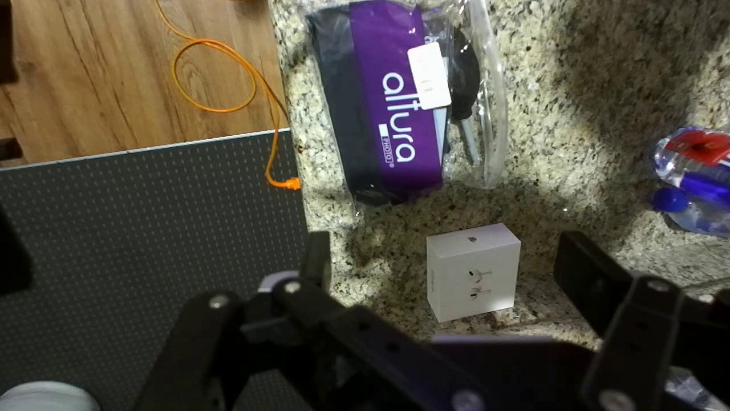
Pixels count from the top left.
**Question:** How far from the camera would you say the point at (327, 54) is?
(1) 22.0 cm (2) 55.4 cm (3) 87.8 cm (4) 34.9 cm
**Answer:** (4)

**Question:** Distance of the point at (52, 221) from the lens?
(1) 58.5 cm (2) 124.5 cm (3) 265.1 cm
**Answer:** (2)

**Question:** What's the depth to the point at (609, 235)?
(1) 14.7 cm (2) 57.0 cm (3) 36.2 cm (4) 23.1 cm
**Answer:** (2)

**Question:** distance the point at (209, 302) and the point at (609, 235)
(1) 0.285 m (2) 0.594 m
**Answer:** (2)

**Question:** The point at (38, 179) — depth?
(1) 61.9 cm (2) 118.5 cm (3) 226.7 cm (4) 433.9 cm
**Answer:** (2)

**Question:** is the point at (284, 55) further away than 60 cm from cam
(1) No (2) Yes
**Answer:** (1)

